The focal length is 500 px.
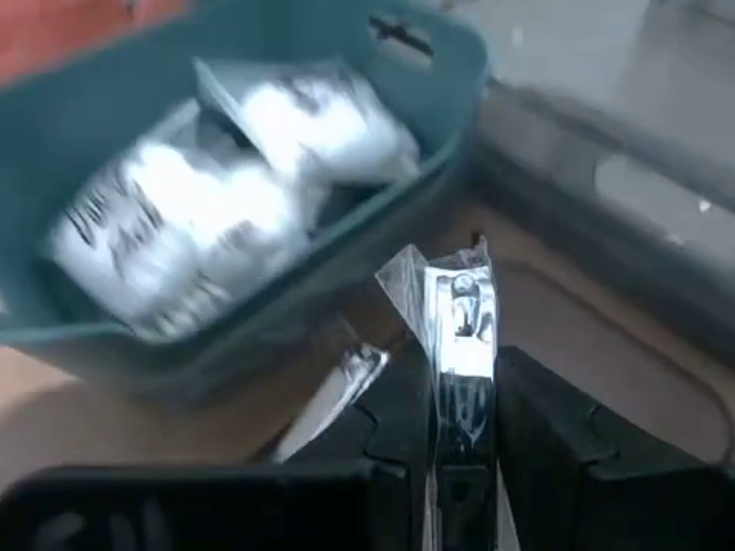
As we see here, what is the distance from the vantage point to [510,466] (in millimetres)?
83

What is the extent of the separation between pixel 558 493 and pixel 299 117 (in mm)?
193

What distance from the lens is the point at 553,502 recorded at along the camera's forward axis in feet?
0.21

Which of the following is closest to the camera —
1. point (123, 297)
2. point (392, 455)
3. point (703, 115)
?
point (392, 455)

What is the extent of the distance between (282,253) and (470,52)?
0.369 feet

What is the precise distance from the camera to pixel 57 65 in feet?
0.71

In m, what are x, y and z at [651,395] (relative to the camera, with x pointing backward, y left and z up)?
(-0.176, -0.106, -0.045)

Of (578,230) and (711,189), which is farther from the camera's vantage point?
(578,230)

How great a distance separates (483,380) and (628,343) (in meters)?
0.13

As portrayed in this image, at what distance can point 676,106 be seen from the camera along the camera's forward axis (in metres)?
1.63

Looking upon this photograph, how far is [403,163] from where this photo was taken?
23.8 cm

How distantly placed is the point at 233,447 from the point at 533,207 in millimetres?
163

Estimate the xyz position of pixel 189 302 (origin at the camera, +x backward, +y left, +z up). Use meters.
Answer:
(-0.199, 0.069, -0.010)

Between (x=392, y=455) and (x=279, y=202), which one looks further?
(x=279, y=202)

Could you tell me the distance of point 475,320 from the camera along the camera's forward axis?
94 millimetres

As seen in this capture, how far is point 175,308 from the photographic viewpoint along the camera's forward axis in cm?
19.9

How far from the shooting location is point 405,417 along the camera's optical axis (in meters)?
0.07
